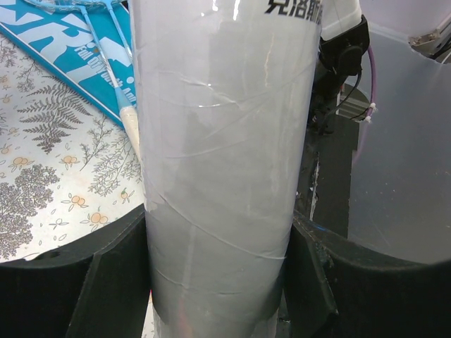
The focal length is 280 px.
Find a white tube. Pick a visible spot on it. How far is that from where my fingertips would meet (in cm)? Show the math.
Where the fingertips would meet: at (217, 205), depth ≈ 14.9 cm
White tube: at (224, 67), depth ≈ 7.1 cm
Forward = object depth - fingertip depth = 7.1 - 14.9 = -7.8 cm
Right of the fingertips ≈ 0.3 cm
Down from the fingertips ≈ -4.5 cm
Straight-line distance = sqrt(forward^2 + right^2 + down^2) = sqrt((-7.8)^2 + 0.3^2 + (-4.5)^2) = 9.0 cm
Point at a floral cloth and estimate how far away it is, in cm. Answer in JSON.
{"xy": [71, 176], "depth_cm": 35.7}
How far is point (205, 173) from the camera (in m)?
0.082
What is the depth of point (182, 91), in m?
0.075
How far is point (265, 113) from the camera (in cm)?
7.8
